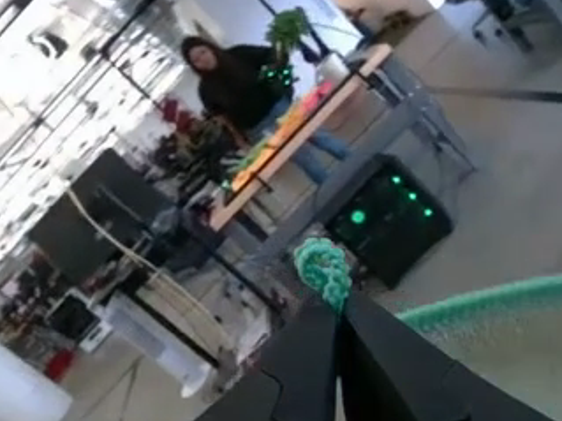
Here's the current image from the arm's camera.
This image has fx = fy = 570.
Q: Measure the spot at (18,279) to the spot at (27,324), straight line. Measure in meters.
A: 0.42
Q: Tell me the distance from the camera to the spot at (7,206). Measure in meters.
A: 4.52
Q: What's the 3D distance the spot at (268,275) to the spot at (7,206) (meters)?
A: 2.49
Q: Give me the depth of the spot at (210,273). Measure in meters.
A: 3.50
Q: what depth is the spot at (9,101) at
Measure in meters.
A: 4.38
